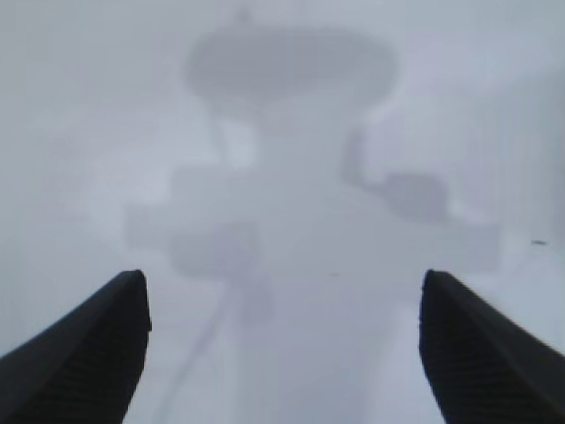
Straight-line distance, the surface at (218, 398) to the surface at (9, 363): 19.6 cm.
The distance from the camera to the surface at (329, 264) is 24.0 cm.
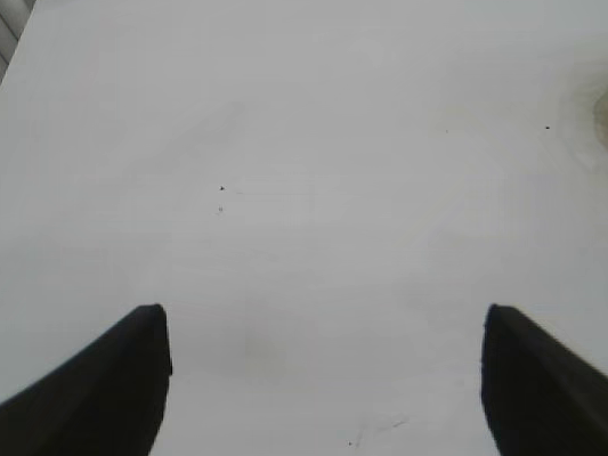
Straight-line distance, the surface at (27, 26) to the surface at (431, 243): 43.8 cm.
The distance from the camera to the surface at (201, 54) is 53.1 cm.
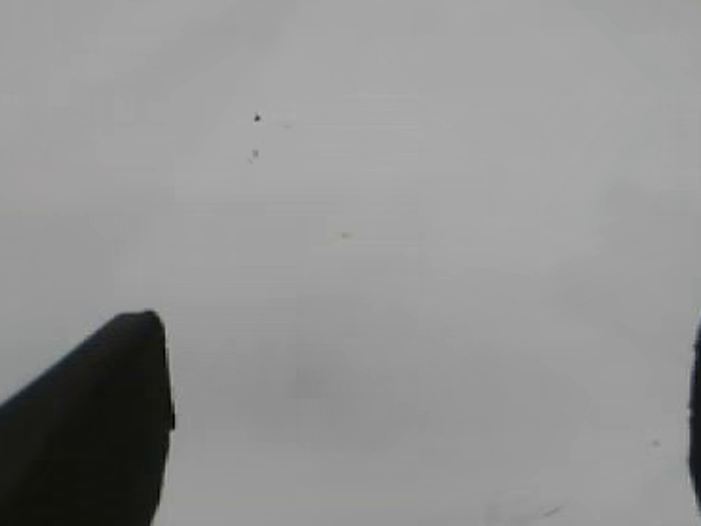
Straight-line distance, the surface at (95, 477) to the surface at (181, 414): 27.3 cm.
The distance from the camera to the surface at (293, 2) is 47.3 cm.
